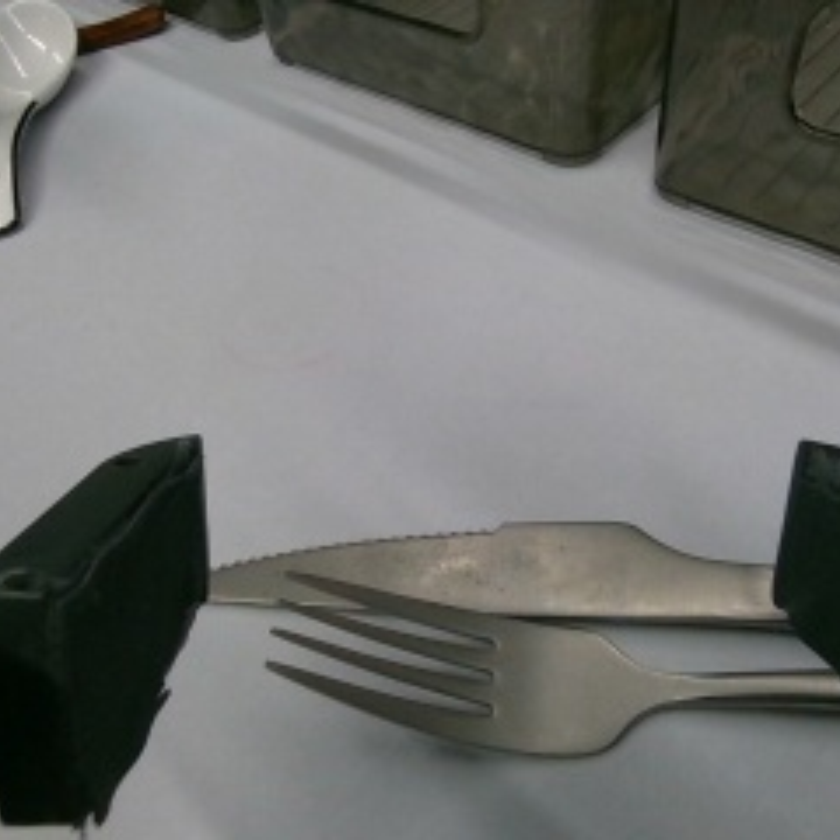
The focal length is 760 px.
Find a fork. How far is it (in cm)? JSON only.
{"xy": [554, 691], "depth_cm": 13.1}
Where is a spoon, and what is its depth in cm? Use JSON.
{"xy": [26, 40], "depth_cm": 30.1}
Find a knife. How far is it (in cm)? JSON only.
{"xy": [537, 568], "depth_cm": 14.6}
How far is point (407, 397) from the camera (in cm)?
17.9
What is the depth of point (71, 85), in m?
0.311
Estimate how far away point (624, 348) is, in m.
0.179
